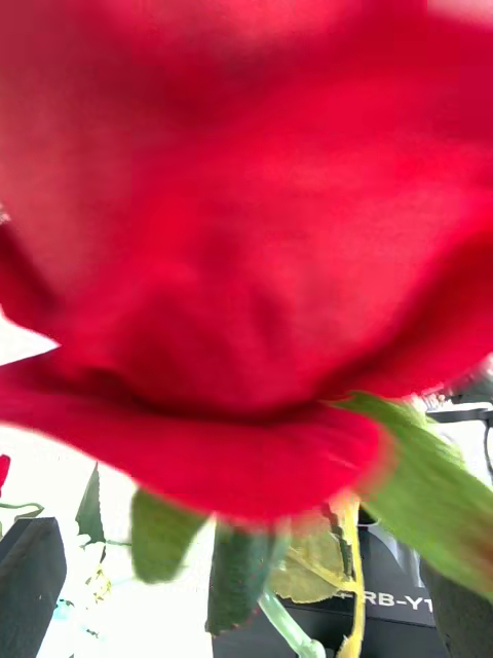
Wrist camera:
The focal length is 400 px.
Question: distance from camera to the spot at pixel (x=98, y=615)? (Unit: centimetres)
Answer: about 31 cm

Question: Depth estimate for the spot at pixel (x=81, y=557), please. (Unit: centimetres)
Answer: about 32 cm

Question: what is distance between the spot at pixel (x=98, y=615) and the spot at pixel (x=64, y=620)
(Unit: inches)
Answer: about 1 in

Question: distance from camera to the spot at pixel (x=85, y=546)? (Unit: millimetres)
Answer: about 328 mm

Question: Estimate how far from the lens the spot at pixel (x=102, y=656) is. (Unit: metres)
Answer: about 0.30 m

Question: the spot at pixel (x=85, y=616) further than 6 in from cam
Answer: yes

